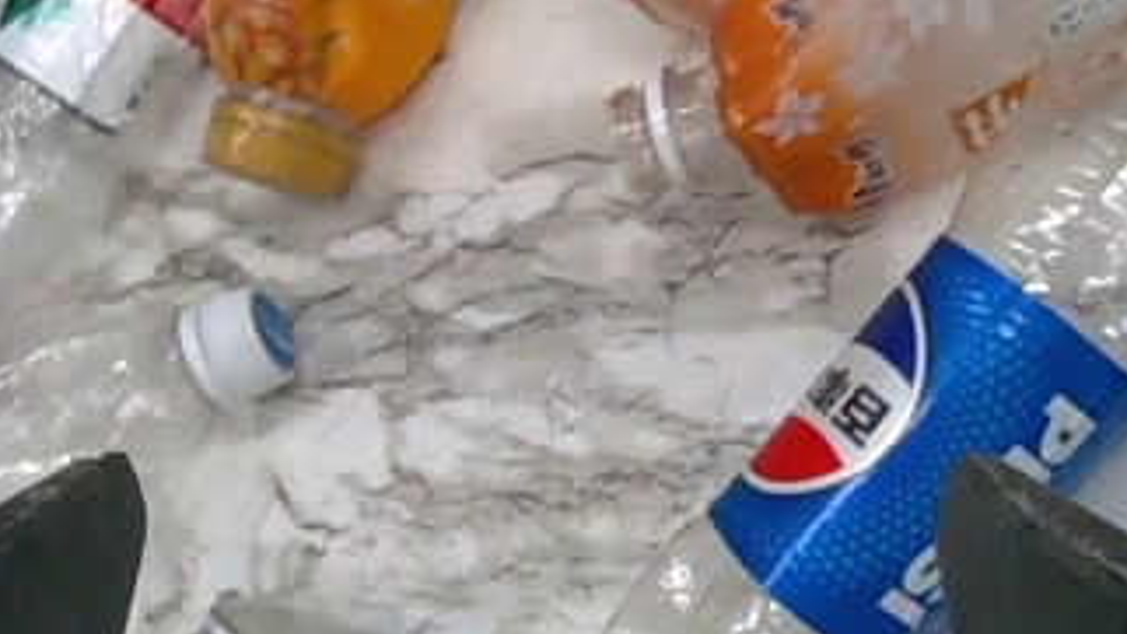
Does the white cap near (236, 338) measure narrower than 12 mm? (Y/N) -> N.
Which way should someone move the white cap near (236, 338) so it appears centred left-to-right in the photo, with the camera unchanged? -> Right.
